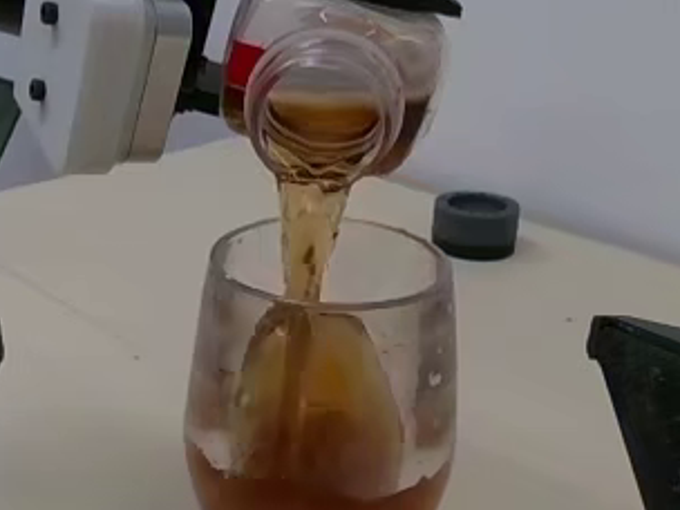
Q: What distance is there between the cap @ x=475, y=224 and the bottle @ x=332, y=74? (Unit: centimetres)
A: 46.0
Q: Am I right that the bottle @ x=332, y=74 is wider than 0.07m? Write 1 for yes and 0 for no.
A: 0
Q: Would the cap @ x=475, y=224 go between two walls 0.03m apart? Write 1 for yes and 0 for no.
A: 0
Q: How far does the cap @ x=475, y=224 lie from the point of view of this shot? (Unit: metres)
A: 0.630
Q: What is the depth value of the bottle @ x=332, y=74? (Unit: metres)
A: 0.199
